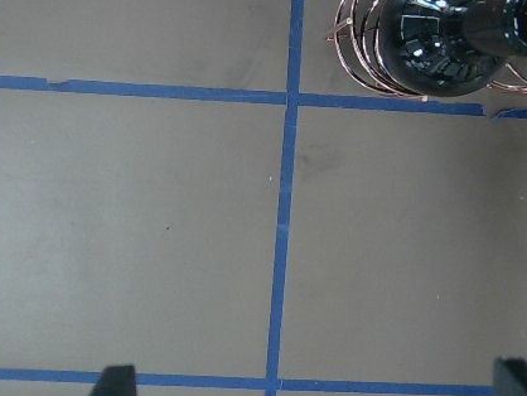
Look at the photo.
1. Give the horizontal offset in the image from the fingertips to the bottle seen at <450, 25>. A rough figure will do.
Right by 7 centimeters.
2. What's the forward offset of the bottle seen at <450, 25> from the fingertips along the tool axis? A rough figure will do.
12 centimeters.
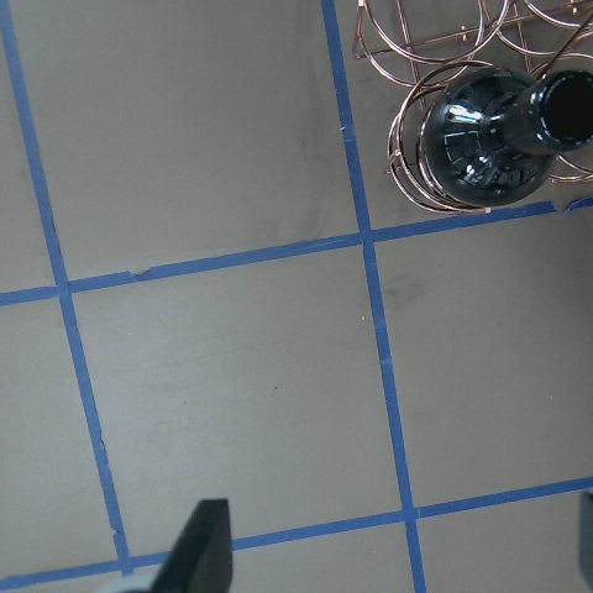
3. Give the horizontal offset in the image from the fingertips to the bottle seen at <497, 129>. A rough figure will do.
Right by 5 centimeters.
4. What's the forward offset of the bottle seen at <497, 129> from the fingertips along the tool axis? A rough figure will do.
12 centimeters.
